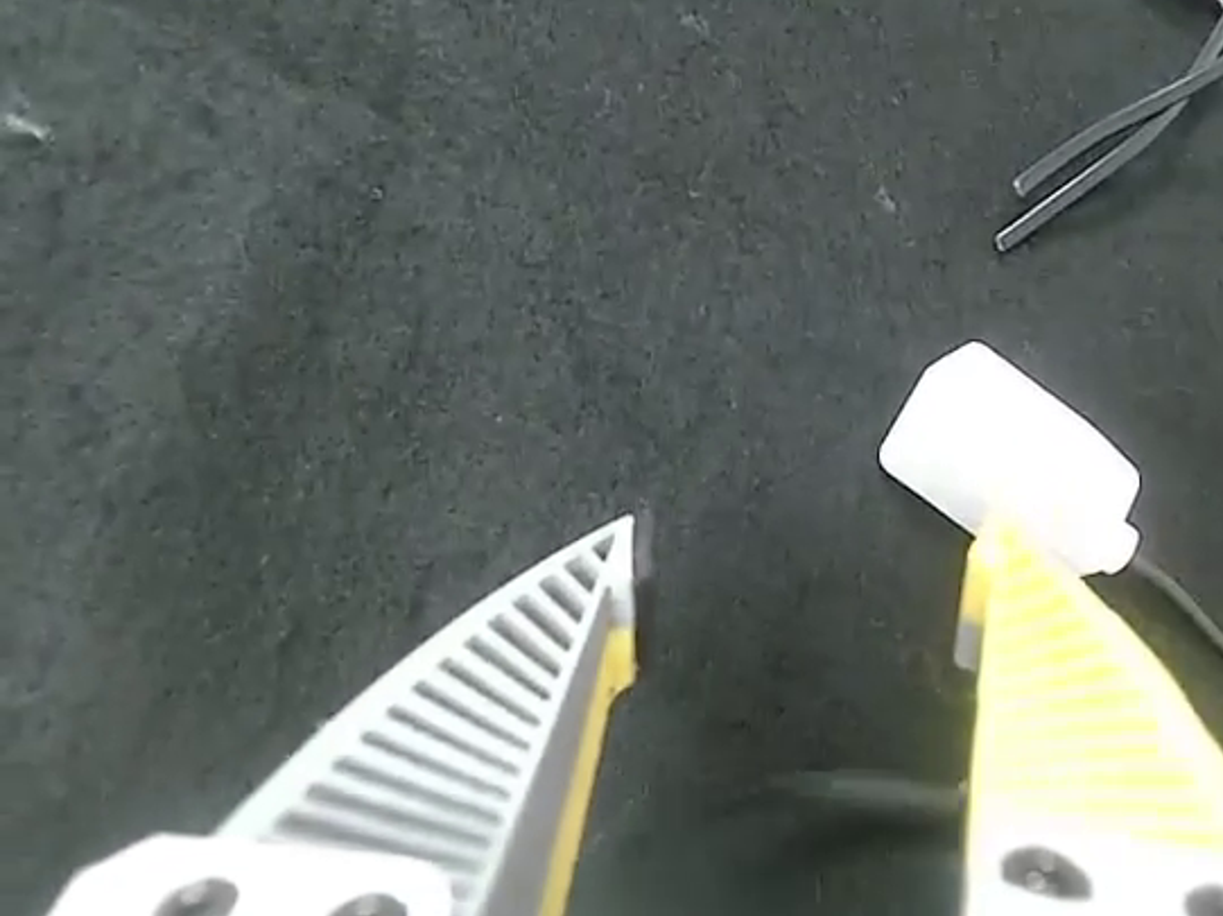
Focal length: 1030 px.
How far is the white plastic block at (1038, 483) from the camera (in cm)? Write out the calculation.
True span ≈ 5.6 cm
Opposite edges: (913, 392), (1134, 553)
Span in the image = sqrt((1134 - 913)^2 + (553 - 392)^2) = 273 px
Depth = focal length * true span / span in the image = 1030 * 5.6 / 273 = 21.1 cm
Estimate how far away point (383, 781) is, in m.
0.086
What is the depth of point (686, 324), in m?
0.219
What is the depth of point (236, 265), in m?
0.199
